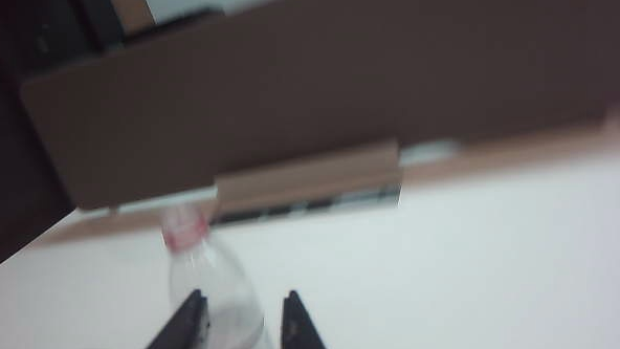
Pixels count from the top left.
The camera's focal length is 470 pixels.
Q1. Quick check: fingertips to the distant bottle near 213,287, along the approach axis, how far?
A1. Around 17.0 centimeters.

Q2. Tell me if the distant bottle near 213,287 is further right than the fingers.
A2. Nope.

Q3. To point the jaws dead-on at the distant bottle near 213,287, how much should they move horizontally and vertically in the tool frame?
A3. Left by 5.1 centimeters, down by 20.1 centimeters.

